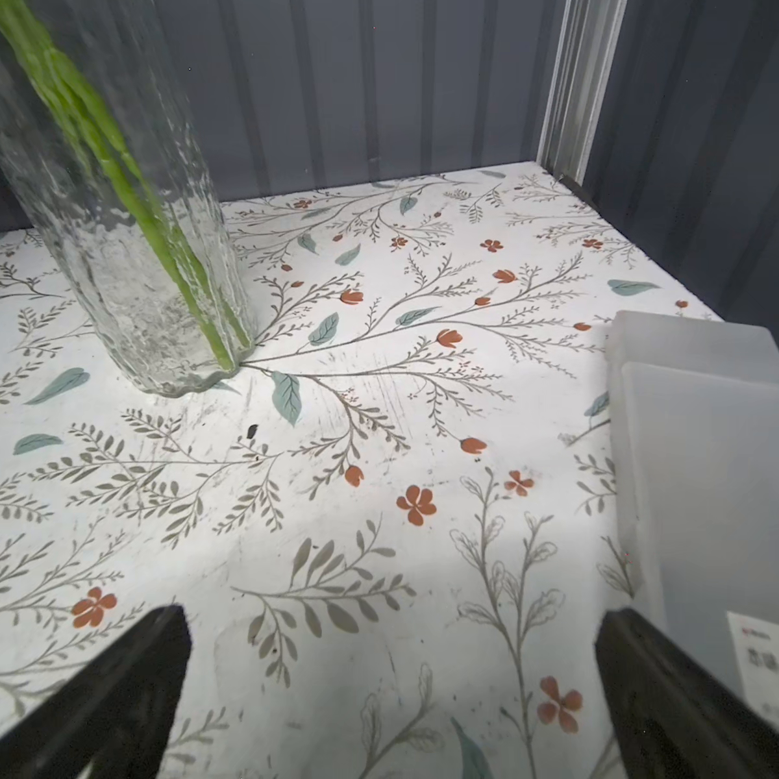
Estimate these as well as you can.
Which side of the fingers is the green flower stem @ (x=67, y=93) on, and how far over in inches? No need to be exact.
4 left

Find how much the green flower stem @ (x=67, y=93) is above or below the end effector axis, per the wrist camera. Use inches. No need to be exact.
4 up

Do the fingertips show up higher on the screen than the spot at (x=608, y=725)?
yes

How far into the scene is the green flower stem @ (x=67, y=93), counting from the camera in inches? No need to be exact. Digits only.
6

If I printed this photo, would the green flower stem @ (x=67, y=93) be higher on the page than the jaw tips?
yes

